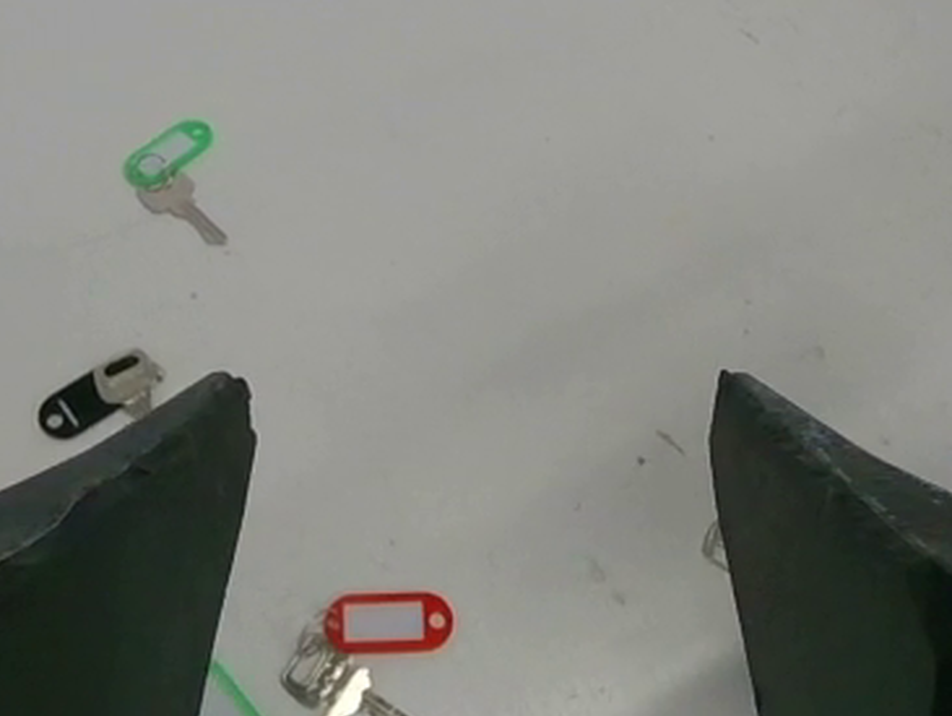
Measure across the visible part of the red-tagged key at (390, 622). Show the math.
Actual size: about 4.8 cm
Opposite edges: (323, 622), (451, 622)
Size in pixels = 451 - 323 = 128 px
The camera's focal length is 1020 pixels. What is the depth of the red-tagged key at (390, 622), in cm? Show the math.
Depth = focal length * actual size / size in pixels = 1020 * 4.8 / 128 = 38.2 cm
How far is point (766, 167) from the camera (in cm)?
53.5
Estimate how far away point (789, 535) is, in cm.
11.0
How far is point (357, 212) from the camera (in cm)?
49.4
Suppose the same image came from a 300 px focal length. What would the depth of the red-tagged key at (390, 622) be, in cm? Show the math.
Depth = focal length * actual size / size in pixels = 300 * 4.8 / 128 = 11.2 cm
